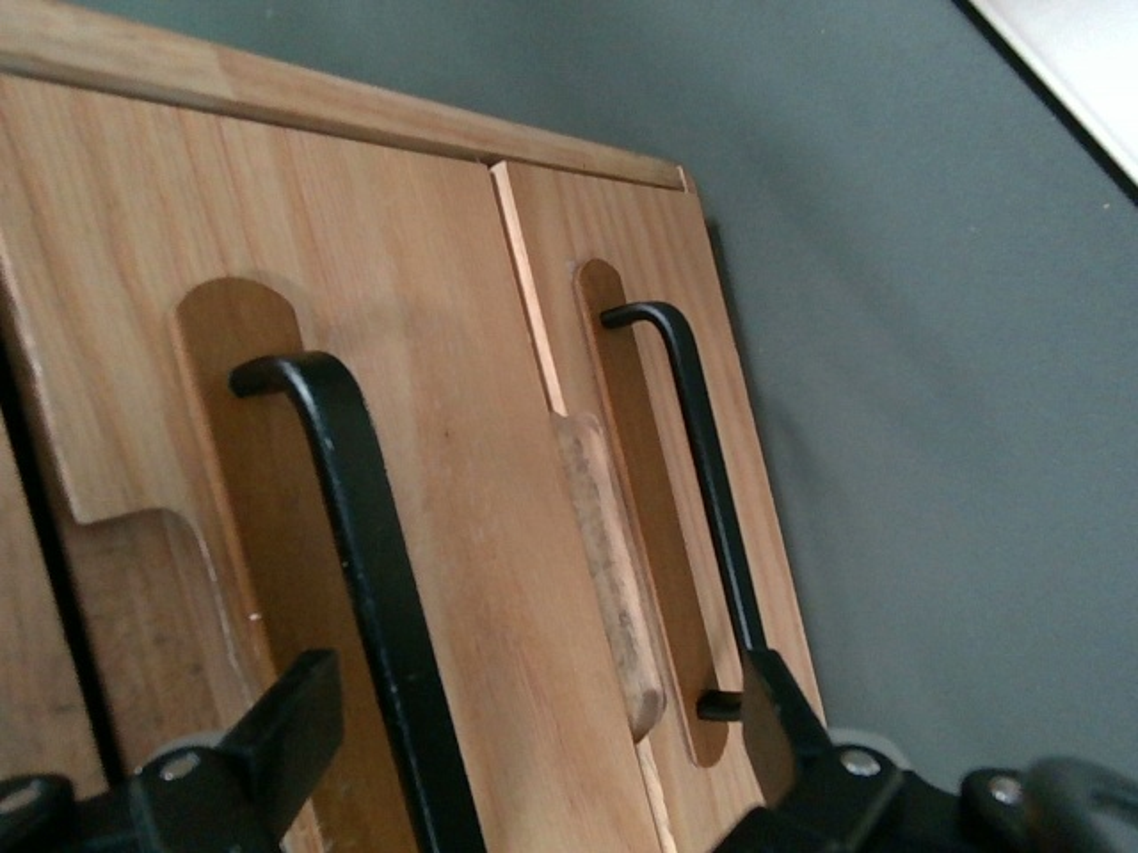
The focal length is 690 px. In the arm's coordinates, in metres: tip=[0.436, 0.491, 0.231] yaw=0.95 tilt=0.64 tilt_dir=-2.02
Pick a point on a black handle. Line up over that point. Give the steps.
Black handle: at (367, 587)
Going straight down, the gripper lands at: (534, 662)
Offset right in the image ≈ -0.008 m
Offset up in the image ≈ 0.030 m
Image right, in the arm's axes = (cos(yaw), sin(yaw)) = (cos(0.95), sin(0.95)) = (0.582, 0.813)
Image up, in the arm's axes = (-sin(yaw), cos(yaw)) = (-0.813, 0.582)
Move = offset right × image right + offset up × image up = -0.008 × (0.582, 0.813) + 0.030 × (-0.813, 0.582) = (-0.029, 0.011) m
New position = tip + move = (0.436, 0.491) + (-0.029, 0.011) = (0.407, 0.502) m
Length of the move = √((-0.029)² + 0.011²) = 0.031 m
Already lined up (within 0.02 m)? 0.031 ≥ 0.02, so no
